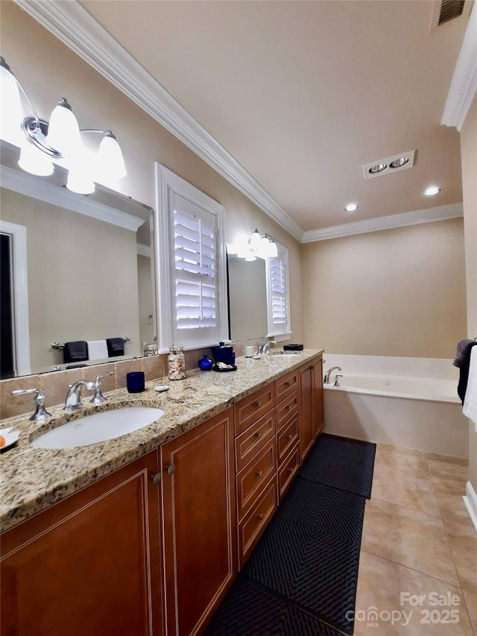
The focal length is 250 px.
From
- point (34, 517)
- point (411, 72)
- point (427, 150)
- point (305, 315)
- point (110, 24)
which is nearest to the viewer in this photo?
point (34, 517)

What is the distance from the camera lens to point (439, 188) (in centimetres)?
263

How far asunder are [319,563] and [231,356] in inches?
47.7

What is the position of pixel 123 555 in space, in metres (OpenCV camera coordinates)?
(-0.30, 0.61, 0.65)

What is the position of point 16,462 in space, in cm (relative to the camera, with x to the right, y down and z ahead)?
(-55, 36, 62)

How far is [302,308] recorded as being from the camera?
3.97 meters

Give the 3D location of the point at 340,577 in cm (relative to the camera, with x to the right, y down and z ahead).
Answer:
(50, 127, 123)

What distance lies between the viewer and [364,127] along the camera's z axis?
1779 millimetres

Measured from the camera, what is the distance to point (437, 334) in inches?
125

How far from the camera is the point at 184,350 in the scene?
5.45 feet

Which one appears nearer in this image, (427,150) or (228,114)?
(228,114)

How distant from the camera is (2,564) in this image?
0.44 meters

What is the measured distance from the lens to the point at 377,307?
11.5ft

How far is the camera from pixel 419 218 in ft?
10.5

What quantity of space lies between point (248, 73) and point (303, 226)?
8.01ft

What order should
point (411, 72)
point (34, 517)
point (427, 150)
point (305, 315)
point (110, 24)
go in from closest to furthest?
point (34, 517) → point (110, 24) → point (411, 72) → point (427, 150) → point (305, 315)

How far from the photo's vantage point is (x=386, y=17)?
3.69 feet

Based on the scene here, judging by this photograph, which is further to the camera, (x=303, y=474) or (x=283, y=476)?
(x=303, y=474)

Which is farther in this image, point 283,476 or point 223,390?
point 283,476

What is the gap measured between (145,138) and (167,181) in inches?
9.5

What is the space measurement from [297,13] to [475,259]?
1.57 m

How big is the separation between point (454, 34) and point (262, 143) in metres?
1.10

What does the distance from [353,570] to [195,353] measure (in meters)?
1.44
